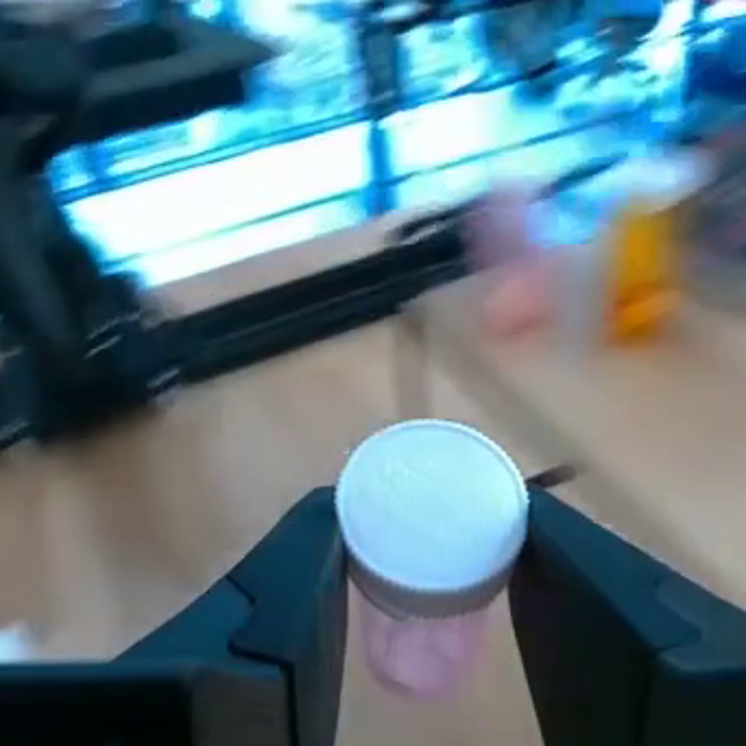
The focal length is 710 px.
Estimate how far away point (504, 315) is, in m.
0.271
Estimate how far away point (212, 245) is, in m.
2.874
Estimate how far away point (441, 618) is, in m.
0.094
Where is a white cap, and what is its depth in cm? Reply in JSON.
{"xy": [428, 491], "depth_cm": 9.5}
